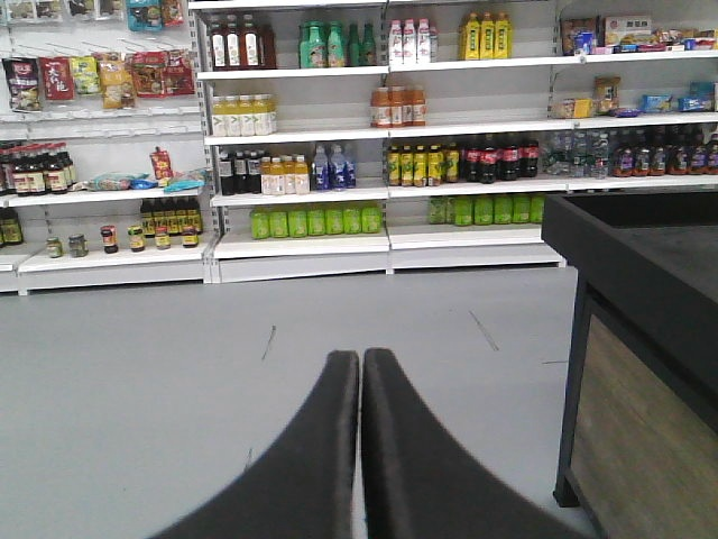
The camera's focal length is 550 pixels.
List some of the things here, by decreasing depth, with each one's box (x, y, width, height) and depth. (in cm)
- small jar: [182, 226, 17, 22]; 281.2 cm
- small jar: [155, 226, 17, 24]; 279.8 cm
- white store shelf: [211, 180, 178, 27]; 277.0 cm
- small jar: [128, 226, 17, 27]; 276.7 cm
- small jar: [101, 225, 18, 29]; 276.1 cm
- small jar: [46, 237, 18, 21]; 276.0 cm
- snack bag: [38, 57, 36, 44]; 275.8 cm
- green bottle: [360, 24, 16, 42]; 274.9 cm
- snack bag: [70, 56, 30, 39]; 273.4 cm
- green bottle: [348, 24, 14, 43]; 273.0 cm
- small jar: [68, 234, 21, 23]; 272.9 cm
- snack bag: [2, 57, 40, 55]; 270.0 cm
- white store shelf: [8, 188, 193, 20]; 267.2 cm
- yellow bottle: [494, 12, 18, 46]; 261.1 cm
- yellow bottle: [462, 12, 20, 49]; 256.9 cm
- yellow bottle: [480, 12, 16, 48]; 256.5 cm
- green bottle: [326, 21, 21, 46]; 252.9 cm
- black checkout counter: [542, 191, 176, 348]; 96.5 cm

